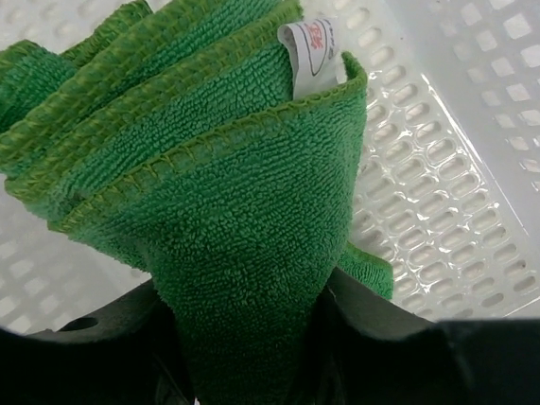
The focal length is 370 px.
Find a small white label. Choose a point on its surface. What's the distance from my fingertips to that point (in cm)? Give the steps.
Where the fingertips would meet: pixel (258, 242), depth ≈ 14.8 cm
Small white label: pixel (308, 40), depth ≈ 7.8 cm
Forward = object depth - fingertip depth = 7.8 - 14.8 = -7.0 cm
Right of the fingertips ≈ 1.5 cm
Down from the fingertips ≈ -5.4 cm
Distance = sqrt(forward^2 + right^2 + down^2) = sqrt((-7.0)^2 + 1.5^2 + (-5.4)^2) = 9.0 cm
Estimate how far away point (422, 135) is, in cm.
16.2
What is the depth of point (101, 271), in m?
0.193
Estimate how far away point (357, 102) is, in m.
0.087
